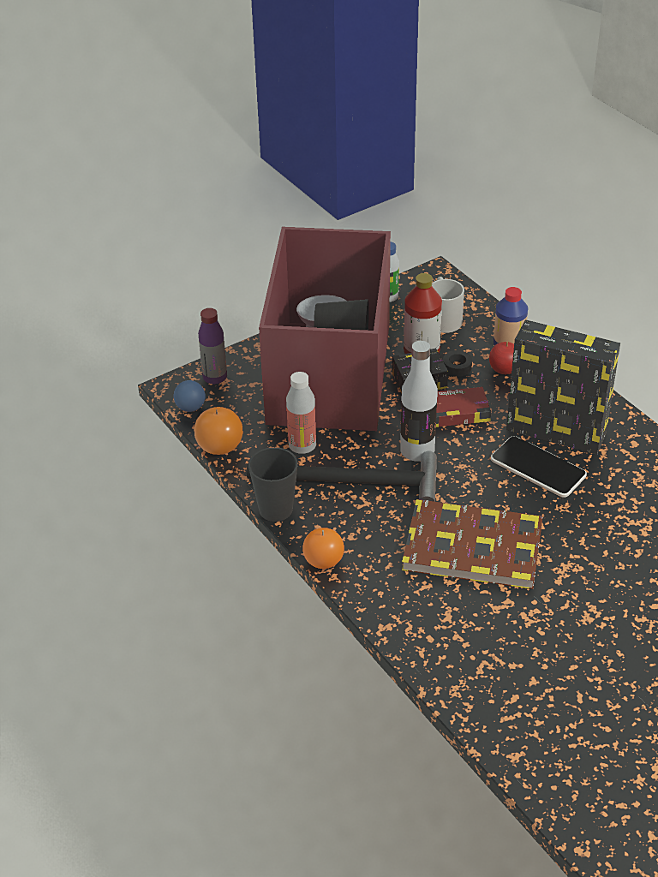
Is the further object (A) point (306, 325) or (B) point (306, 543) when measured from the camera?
(A) point (306, 325)

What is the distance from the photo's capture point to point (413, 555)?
2216 millimetres

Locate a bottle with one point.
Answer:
[422, 314]

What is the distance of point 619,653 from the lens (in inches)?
82.27

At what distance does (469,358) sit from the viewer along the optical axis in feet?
8.456

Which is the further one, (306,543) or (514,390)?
(514,390)

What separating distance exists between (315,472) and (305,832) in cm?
72.3

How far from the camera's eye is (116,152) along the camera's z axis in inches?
173.10

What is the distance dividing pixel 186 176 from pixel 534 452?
220.2 cm

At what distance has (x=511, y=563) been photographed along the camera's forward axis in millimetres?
2199

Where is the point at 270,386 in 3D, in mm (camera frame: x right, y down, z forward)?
(-102, -90, 2419)

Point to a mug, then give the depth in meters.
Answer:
(450, 303), 2.618 meters

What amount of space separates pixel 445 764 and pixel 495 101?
8.491 feet

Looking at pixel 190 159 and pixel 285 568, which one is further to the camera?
pixel 190 159

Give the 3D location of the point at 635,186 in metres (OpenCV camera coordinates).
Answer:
(0.925, -0.762, 4.198)

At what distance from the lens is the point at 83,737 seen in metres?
2.766

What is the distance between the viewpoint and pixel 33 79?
4755mm

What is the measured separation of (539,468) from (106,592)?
1.118 meters

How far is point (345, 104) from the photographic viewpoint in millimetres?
3851
